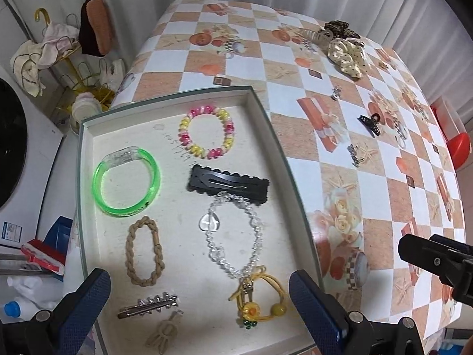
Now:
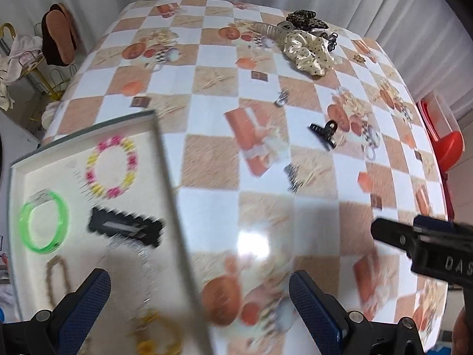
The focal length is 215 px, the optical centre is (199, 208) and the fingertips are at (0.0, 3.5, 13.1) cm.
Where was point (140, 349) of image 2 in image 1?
[245, 313]
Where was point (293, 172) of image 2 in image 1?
[354, 151]
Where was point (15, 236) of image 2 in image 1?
[86, 198]
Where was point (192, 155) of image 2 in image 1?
[278, 129]
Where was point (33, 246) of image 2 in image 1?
[110, 208]
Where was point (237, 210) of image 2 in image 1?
[320, 177]
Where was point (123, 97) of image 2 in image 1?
[203, 75]
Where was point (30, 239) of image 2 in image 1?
[104, 201]
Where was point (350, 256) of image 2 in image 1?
[398, 223]
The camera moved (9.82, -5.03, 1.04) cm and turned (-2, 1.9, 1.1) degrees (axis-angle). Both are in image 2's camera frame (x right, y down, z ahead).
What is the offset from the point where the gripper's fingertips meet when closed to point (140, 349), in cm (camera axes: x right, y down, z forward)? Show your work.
Same point in image 1: (245, 313)
Lens distortion: too large to triangulate
Estimated depth ≈ 17.7 cm
Right of the camera ≈ -5.9 cm
Down from the camera ≈ 14.2 cm
Offset = (right, down, depth) − fingertips = (-5.9, 14.2, 17.7) − (0.0, 3.5, 13.1) = (-5.9, 10.7, 4.6) cm
Is that point where the fingertips would close? no
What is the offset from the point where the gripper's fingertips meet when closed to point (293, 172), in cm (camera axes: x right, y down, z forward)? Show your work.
Same point in image 1: (354, 151)
Lens distortion: too large to triangulate
Estimated depth ≈ 23.0 cm
Right of the camera ≈ 10.9 cm
Down from the camera ≈ -4.2 cm
Offset = (right, down, depth) − fingertips = (10.9, -4.2, 23.0) − (0.0, 3.5, 13.1) = (10.9, -7.7, 9.9) cm
Is that point where the fingertips would close? no
